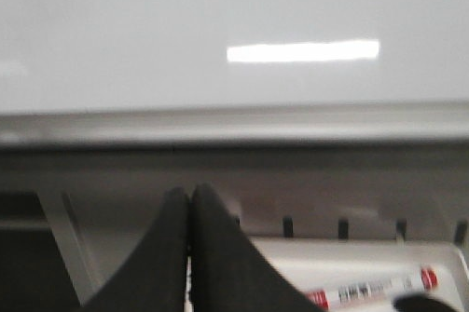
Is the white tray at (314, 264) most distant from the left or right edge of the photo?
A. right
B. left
B
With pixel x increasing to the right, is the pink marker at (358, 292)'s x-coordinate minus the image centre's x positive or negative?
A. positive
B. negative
A
